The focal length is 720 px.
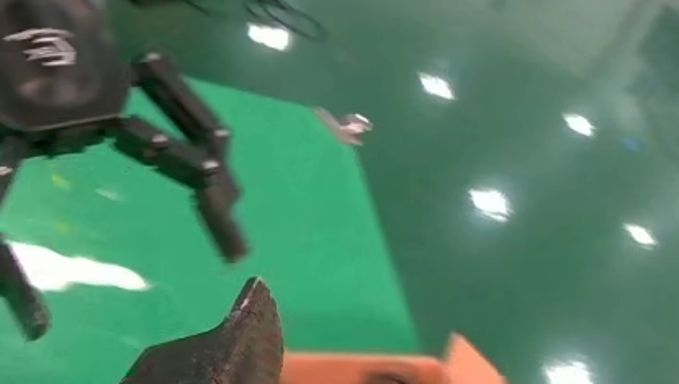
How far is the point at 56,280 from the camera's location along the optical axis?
0.62 metres

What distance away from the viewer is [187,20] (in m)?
2.26

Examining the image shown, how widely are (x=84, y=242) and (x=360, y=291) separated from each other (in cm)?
26.1

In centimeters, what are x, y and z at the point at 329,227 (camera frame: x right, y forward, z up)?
(-0.8, 80.4, -4.1)

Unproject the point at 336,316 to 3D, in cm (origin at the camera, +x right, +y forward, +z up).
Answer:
(-0.1, 70.6, -12.3)

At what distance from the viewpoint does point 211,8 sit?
7.728 feet

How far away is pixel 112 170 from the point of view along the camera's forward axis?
737 mm

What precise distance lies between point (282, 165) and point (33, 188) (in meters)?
0.26

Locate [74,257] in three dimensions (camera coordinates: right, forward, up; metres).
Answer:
(-0.220, 0.647, -0.057)

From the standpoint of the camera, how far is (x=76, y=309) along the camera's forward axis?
23.97 inches

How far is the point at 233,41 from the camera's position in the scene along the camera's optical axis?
2.28 metres

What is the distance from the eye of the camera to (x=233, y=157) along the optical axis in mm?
824

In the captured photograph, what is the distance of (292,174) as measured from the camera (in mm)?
845

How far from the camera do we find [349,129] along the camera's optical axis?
958 millimetres
